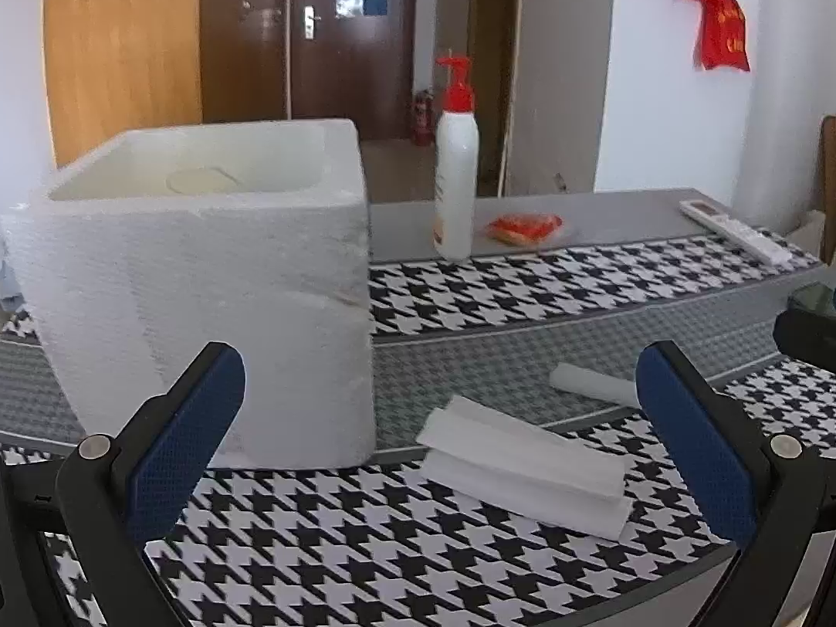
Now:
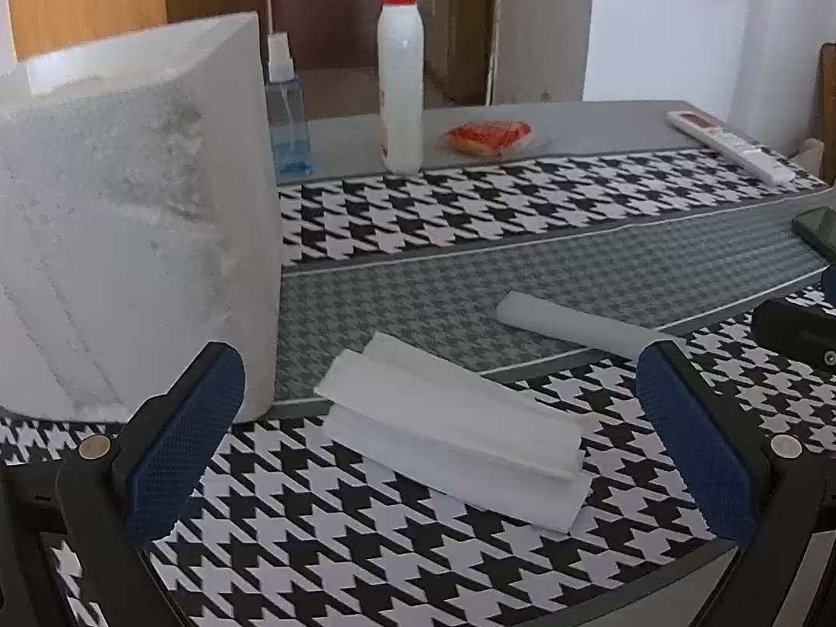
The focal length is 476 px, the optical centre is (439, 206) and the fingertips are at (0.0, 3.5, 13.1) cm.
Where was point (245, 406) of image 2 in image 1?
[353, 452]
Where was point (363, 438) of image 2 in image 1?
[458, 476]
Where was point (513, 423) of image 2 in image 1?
[572, 460]
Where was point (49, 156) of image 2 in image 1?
[234, 249]
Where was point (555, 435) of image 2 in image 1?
[605, 468]
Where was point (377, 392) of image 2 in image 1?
[466, 439]
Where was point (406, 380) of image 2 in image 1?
[486, 430]
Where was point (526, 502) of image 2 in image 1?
[584, 519]
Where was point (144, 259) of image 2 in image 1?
[307, 335]
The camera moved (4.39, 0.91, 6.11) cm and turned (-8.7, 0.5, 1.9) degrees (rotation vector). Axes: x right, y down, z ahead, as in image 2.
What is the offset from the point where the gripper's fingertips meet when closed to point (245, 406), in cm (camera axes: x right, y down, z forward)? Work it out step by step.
Same point in image 1: (353, 452)
Lens distortion: too large to triangulate
Depth ~ 18.8 cm
Right of the camera ~ -8.7 cm
Down from the camera ~ 9.0 cm
Offset = (right, down, depth) - fingertips = (-8.7, 9.0, 18.8) - (0.0, 3.5, 13.1) = (-8.7, 5.5, 5.7) cm
Between the fingers? no
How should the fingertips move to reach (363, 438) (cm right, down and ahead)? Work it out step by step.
Same point in image 1: (458, 476)
Lens distortion: too large to triangulate
Depth ~ 18.7 cm
Right of the camera ~ -3.3 cm
Down from the camera ~ 10.1 cm
Offset = (right, down, depth) - fingertips = (-3.3, 10.1, 18.7) - (0.0, 3.5, 13.1) = (-3.3, 6.6, 5.6) cm
Between the fingers? no
